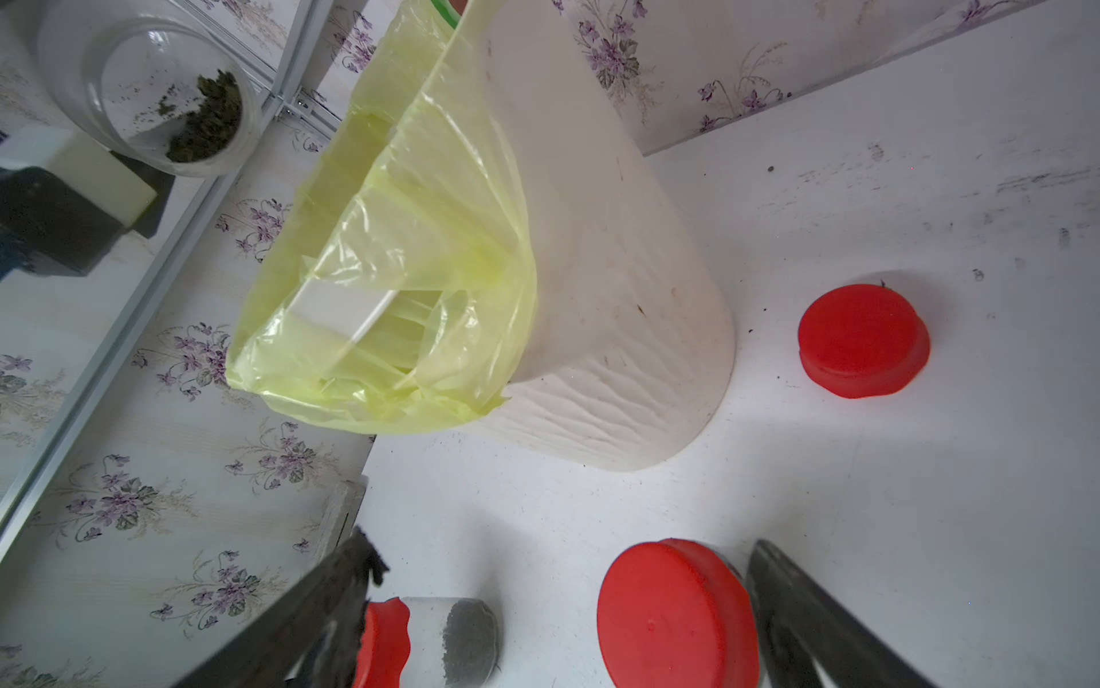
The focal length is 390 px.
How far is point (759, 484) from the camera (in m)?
0.285
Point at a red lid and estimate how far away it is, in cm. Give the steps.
Position in the image: (865, 342)
Edge pixels: (857, 284), (870, 395)
Span in the image = sqrt((870 - 857)^2 + (395 - 284)^2) = 112 px
True span ≈ 7.0 cm
Distance = focal length * true span / span in the image = 390 * 7.0 / 112 = 24.4 cm
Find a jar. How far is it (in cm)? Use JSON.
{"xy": [429, 638], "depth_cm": 33.2}
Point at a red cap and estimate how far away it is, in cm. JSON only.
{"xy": [384, 651], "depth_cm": 30.5}
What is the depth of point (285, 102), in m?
0.669
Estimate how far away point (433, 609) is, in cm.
35.4
